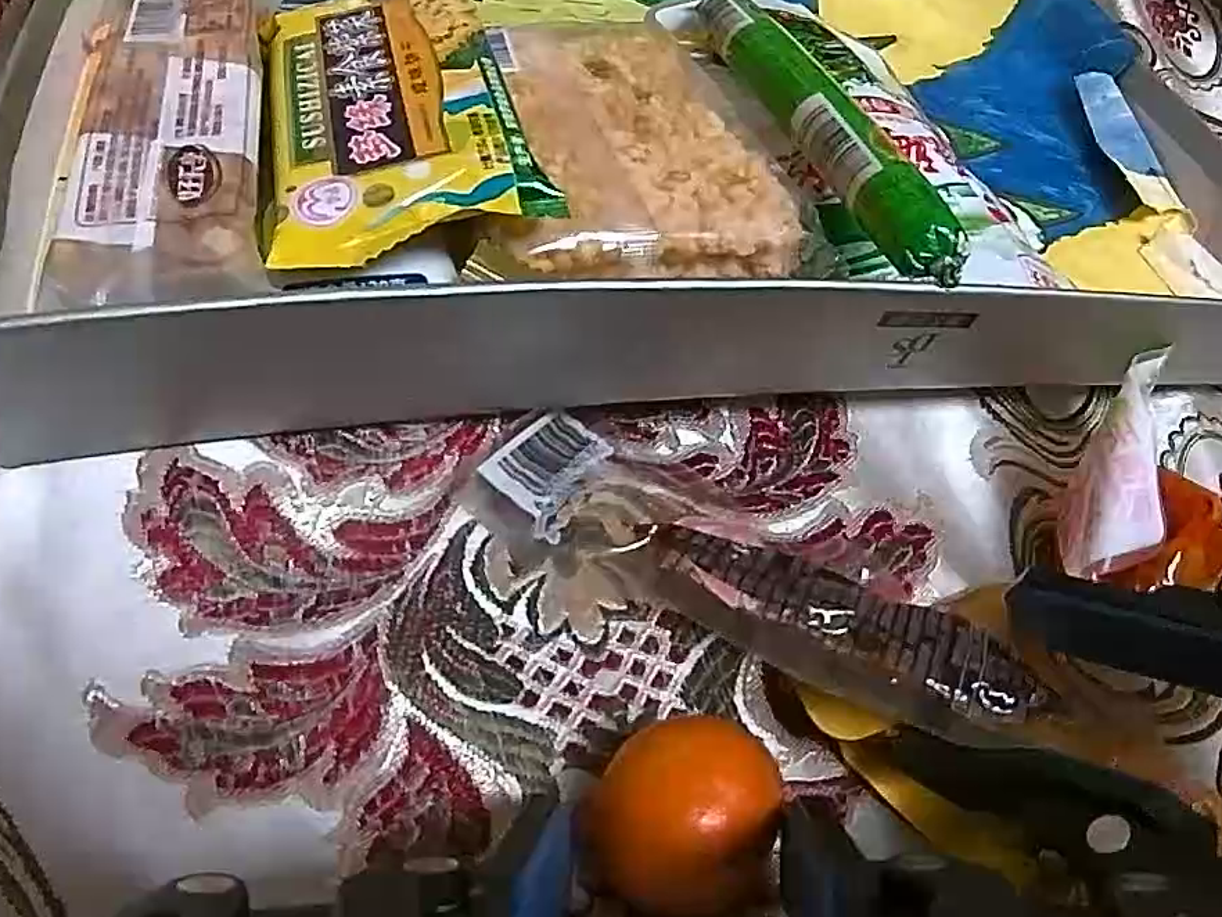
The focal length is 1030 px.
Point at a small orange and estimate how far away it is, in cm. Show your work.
Pixel: (680, 813)
Endpoints: (661, 915), (701, 715)
Size in pixels = sqrt((701 - 661)^2 + (915 - 715)^2) = 204 px
Actual size ≈ 3.3 cm
Distance = focal length * actual size / size in pixels = 1030 * 3.3 / 204 = 16.7 cm
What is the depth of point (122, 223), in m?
0.16
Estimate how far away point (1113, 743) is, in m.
0.20
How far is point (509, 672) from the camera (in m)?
0.18
